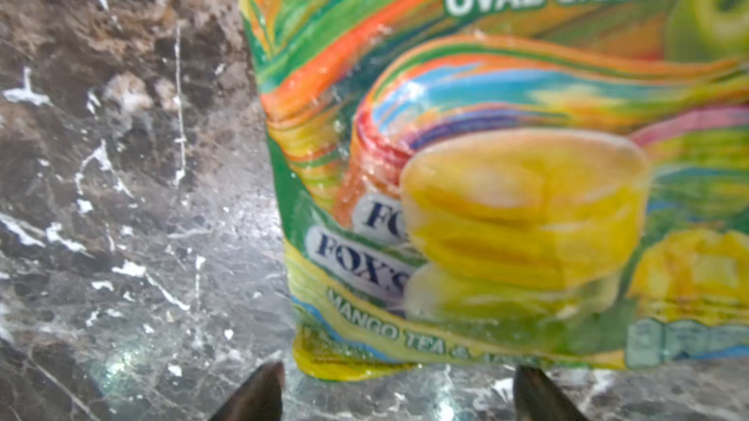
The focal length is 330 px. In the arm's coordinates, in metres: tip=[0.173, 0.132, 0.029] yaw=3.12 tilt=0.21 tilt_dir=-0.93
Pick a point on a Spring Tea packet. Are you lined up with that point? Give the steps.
Spring Tea packet: at (537, 156)
Going straight down, the gripper lands at: (402, 325)
Offset right in the image: about 0.029 m
Offset up in the image: about 0.064 m
Image right, in the arm's axes = (cos(yaw), sin(yaw)) = (cos(3.12), sin(3.12)) = (-1.000, 0.022)
Image up, in the arm's axes = (-sin(yaw), cos(yaw)) = (-0.022, -1.000)
Move = offset right * image right + offset up * image up = 0.029 * (-1.000, 0.022) + 0.064 * (-0.022, -1.000) = (-0.030, -0.063) m
New position = tip + move = (0.173, 0.132) + (-0.030, -0.063) = (0.143, 0.069) m
Length of the move = sqrt((-0.030)^2 + (-0.063)^2) = 0.070 m
Lined up (within 0.02 m)? 0.070 >= 0.02, so no
